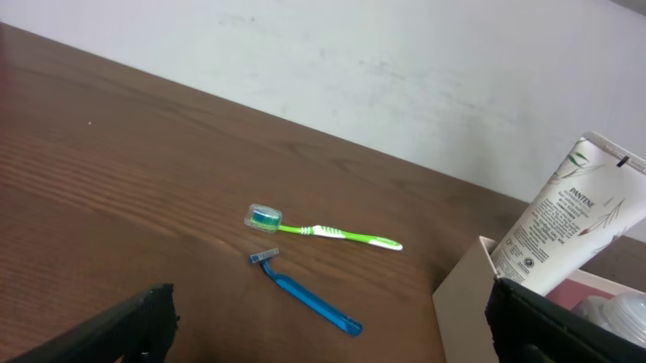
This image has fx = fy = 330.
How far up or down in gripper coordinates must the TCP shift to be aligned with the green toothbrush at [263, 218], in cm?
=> down by 11.1 centimetres
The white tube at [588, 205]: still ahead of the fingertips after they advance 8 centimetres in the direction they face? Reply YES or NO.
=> YES
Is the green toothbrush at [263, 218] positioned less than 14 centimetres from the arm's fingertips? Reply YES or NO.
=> NO
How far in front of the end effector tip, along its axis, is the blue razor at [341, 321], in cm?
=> approximately 12.8 centimetres
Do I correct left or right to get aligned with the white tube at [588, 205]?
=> right
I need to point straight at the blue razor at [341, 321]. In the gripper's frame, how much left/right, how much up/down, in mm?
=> right by 14 millimetres, down by 157 millimetres
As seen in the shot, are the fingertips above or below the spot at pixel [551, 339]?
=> above
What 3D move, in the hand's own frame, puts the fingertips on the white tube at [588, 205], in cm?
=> right by 18.6 centimetres, down by 4.3 centimetres, forward by 12.8 centimetres
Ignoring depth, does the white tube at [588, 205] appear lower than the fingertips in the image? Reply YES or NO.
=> NO
